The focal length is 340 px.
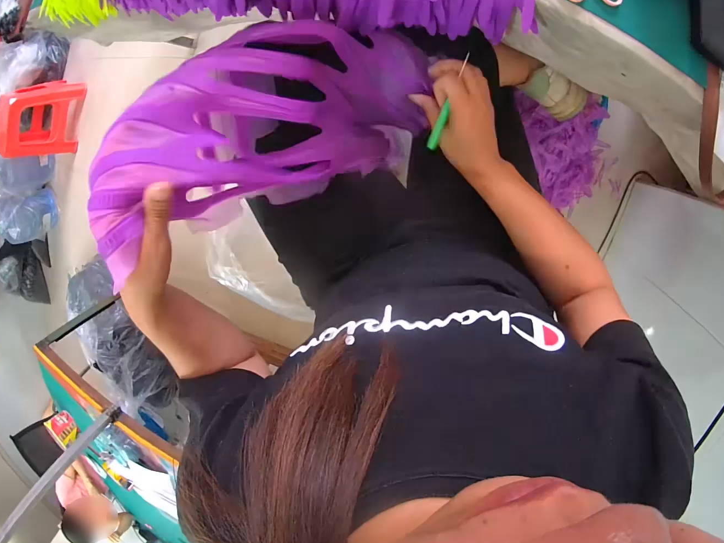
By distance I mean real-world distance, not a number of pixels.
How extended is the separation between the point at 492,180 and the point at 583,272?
0.153 m

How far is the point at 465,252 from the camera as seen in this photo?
1.279 feet

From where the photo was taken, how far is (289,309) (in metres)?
0.739

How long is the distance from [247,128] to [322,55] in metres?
0.107

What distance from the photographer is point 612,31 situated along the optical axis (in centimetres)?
18.0

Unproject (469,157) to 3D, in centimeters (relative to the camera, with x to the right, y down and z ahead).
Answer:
(11.4, -12.3, 33.5)

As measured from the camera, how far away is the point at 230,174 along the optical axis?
0.875 feet

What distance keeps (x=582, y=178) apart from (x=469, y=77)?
76.3cm

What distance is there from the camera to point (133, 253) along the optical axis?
0.665ft

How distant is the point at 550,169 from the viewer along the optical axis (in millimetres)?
730

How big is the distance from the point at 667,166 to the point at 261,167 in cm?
108.1

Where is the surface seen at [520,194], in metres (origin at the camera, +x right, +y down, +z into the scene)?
(0.174, -0.085, 0.336)

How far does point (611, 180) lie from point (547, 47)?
832 mm

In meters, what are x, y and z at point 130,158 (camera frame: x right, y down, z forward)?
(-0.166, -0.077, 0.187)

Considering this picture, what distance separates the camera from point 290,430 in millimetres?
194

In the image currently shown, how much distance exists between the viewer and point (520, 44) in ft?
0.989

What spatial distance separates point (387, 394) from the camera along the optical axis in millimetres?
213
